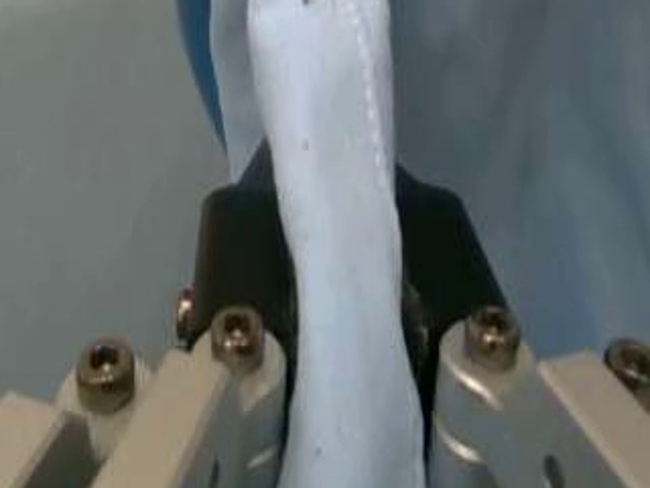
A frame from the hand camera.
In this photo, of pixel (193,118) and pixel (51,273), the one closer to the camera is pixel (51,273).
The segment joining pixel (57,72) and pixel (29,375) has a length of twenty centimetres.
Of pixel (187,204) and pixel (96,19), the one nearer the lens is pixel (96,19).
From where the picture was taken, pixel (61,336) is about fifty-eight centimetres away.
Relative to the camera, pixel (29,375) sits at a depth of fifty-six centimetres.
